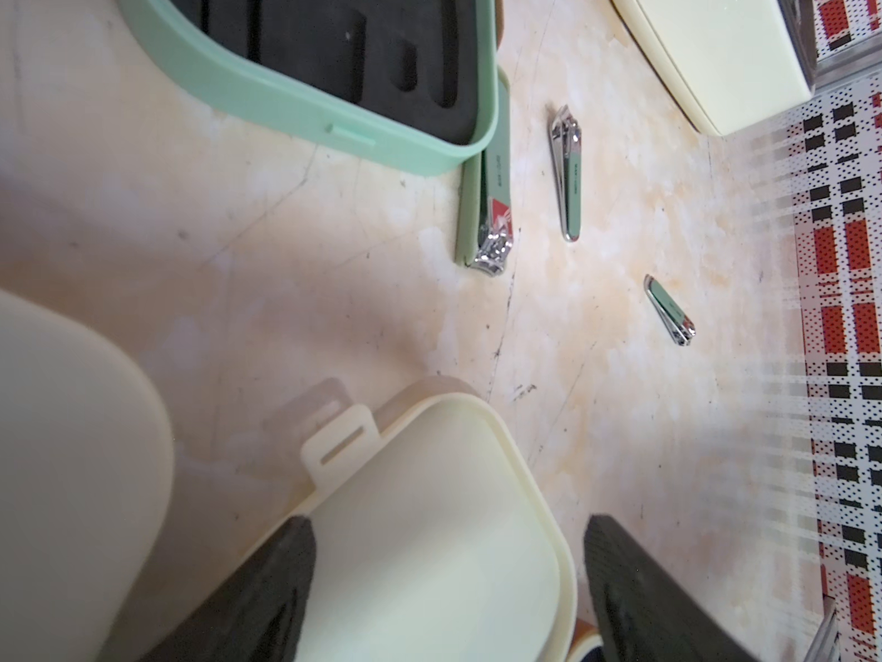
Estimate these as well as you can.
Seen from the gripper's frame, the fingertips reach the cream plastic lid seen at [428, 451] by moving 0.01 meters to the left, 0.00 meters up and 0.03 meters forward.
